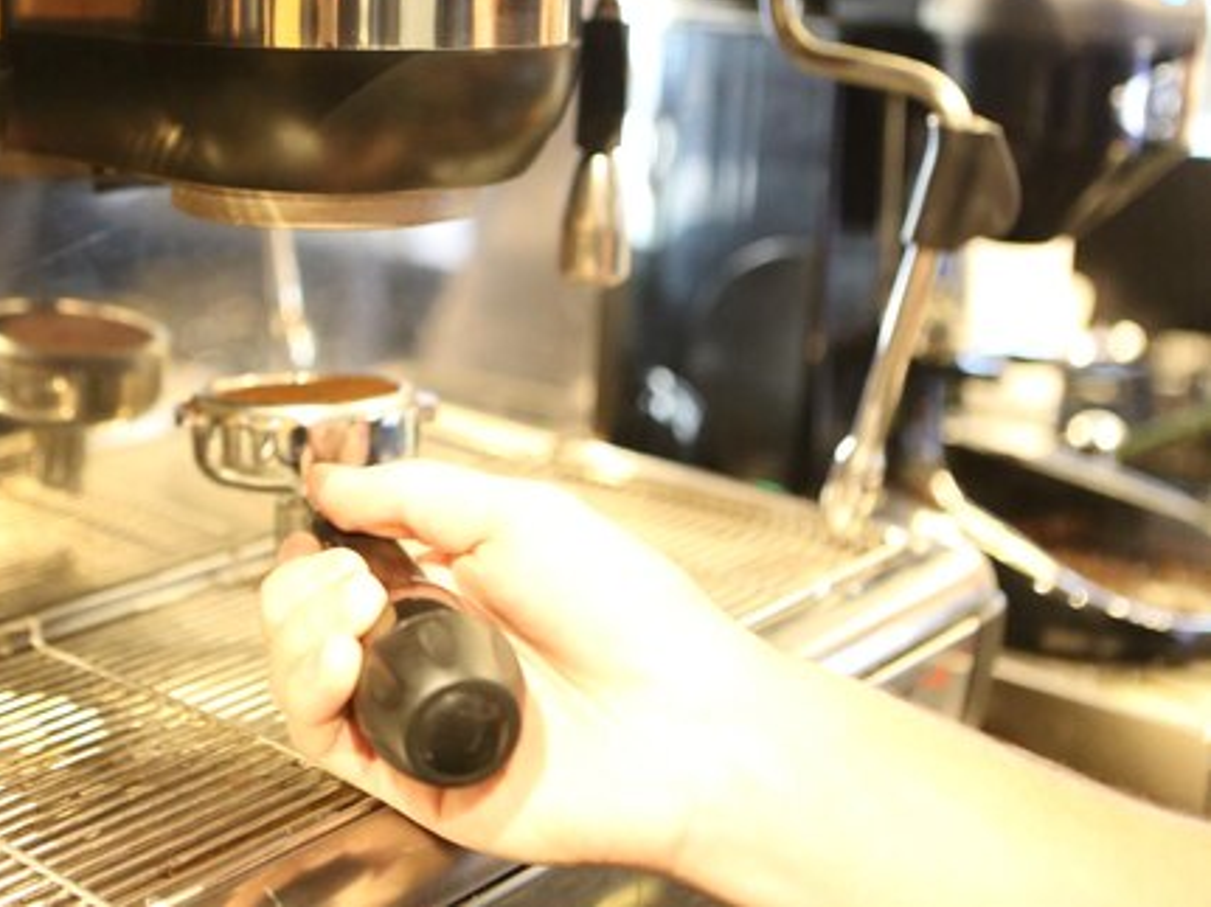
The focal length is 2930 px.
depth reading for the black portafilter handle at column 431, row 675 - 75.4 centimeters
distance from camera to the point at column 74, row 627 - 99.5 centimeters
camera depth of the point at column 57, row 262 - 103.9 centimeters
